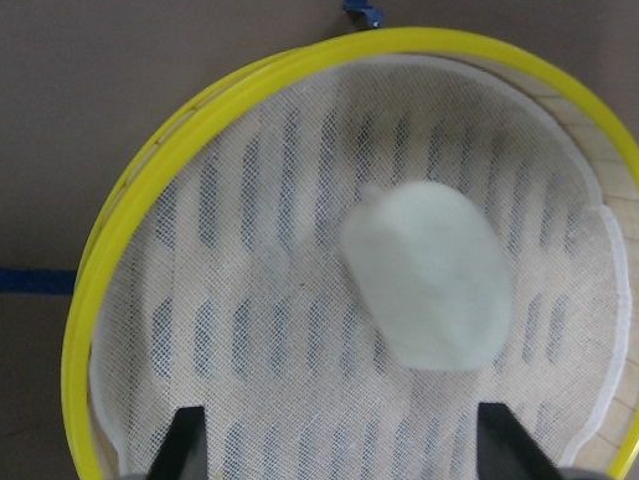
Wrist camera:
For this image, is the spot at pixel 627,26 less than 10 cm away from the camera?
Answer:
nope
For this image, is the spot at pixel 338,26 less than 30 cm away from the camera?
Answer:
yep
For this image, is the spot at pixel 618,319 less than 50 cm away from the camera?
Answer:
yep
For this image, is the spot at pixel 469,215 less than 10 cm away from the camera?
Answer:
nope
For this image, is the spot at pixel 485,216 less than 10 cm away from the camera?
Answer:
nope
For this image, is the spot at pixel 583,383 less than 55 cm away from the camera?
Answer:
yep
